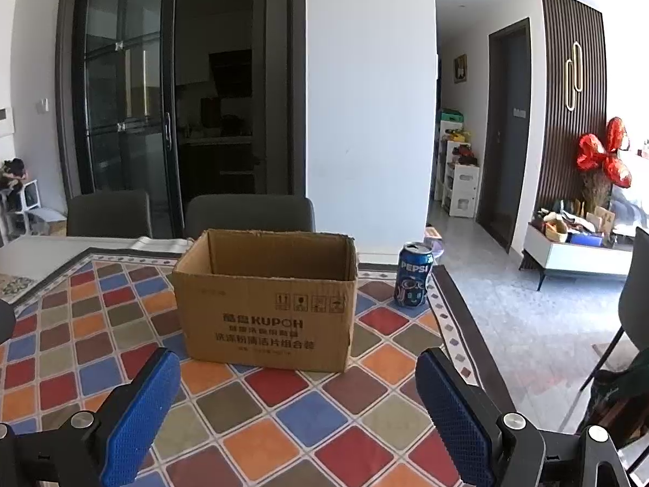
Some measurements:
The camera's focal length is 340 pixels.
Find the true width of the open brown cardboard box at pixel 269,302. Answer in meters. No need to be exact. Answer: 0.23 m
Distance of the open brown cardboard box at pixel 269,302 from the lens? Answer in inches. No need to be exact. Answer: 16 in
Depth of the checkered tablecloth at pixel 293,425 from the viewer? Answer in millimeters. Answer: 363 mm
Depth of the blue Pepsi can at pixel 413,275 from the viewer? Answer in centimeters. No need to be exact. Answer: 56 cm
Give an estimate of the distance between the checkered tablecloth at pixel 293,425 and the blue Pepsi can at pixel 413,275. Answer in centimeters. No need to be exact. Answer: 33 cm
